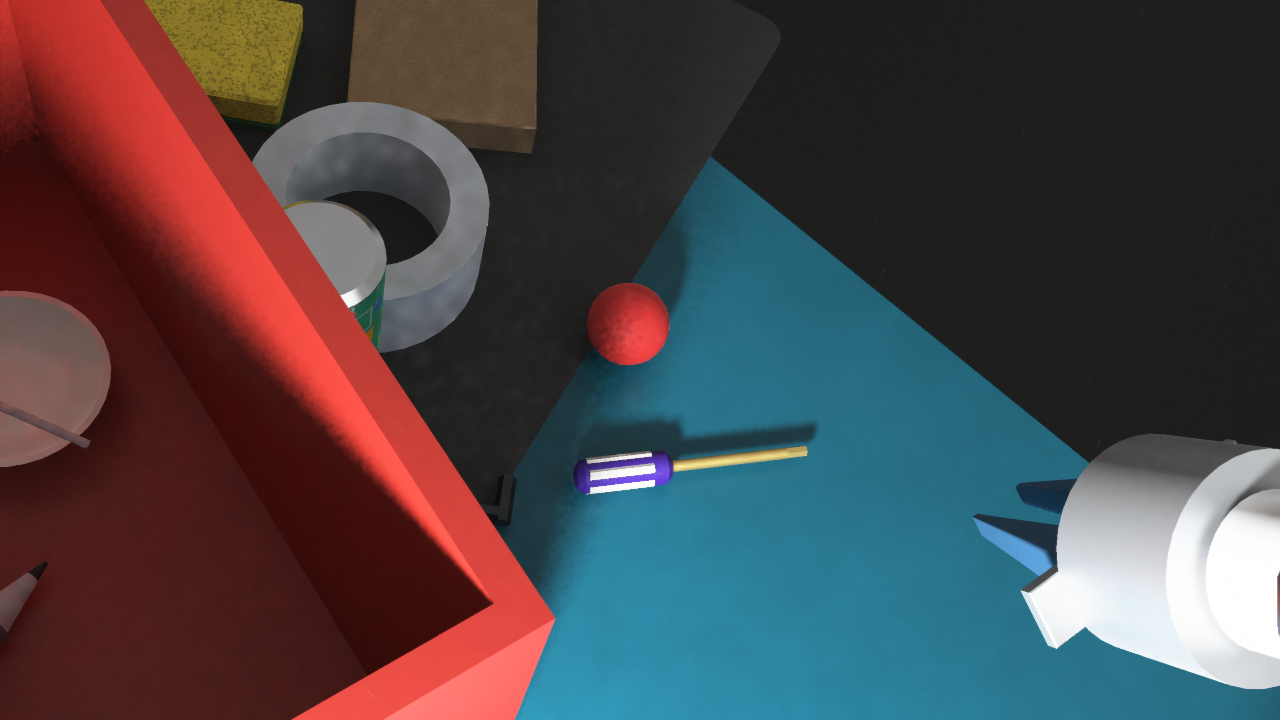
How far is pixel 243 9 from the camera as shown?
0.798 meters

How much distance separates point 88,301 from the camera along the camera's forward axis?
72.4 centimetres

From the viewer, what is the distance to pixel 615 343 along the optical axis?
29.01 inches

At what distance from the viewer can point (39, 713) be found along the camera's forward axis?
0.629m

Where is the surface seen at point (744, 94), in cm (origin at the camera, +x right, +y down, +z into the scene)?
(5.8, -14.7, 86.5)

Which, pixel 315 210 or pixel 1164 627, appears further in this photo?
pixel 315 210

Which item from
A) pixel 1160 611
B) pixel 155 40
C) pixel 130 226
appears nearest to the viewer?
pixel 1160 611

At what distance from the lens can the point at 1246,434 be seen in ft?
5.701

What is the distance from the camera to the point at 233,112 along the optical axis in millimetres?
781

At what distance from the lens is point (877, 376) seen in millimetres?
791

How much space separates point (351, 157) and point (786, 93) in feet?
3.817

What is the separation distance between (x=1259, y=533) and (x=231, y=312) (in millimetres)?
362

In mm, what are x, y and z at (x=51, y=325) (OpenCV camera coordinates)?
(-264, -15, 699)

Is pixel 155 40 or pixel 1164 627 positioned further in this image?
pixel 155 40

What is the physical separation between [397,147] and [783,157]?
3.613ft

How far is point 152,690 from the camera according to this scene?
64.2cm

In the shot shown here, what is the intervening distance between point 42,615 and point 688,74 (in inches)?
17.28
